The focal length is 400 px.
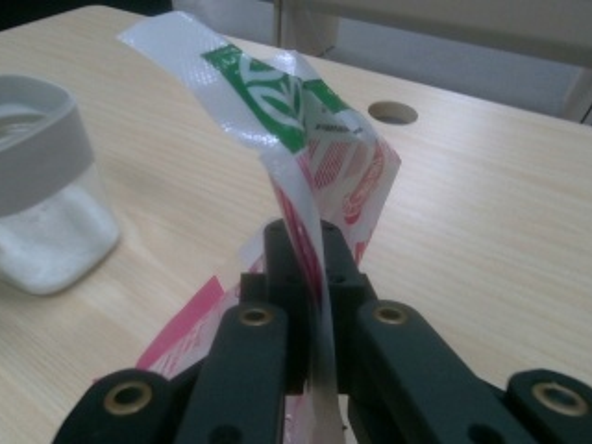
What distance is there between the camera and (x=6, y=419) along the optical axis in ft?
0.589

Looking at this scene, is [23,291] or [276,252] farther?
[23,291]

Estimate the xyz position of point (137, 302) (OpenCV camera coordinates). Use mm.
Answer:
(-95, 48, 233)

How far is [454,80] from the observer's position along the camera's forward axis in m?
1.972

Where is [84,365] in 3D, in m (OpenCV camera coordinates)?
(-0.112, 0.076, 0.202)

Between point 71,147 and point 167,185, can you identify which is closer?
point 71,147

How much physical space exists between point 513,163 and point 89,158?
337 millimetres

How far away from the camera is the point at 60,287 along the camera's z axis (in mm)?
230

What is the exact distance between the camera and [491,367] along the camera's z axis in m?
0.221

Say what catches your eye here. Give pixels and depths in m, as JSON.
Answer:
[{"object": "jar", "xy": [17, 174], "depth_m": 0.176}]

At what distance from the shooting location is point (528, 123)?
0.418 m

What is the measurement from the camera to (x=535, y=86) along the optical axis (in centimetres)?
196.4

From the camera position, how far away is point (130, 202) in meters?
0.296

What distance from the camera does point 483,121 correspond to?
41.6 centimetres

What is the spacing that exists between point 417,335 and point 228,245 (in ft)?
0.705

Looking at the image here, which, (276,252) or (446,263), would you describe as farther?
(446,263)

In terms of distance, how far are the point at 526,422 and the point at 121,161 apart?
342mm

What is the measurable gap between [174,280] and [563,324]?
9.08 inches
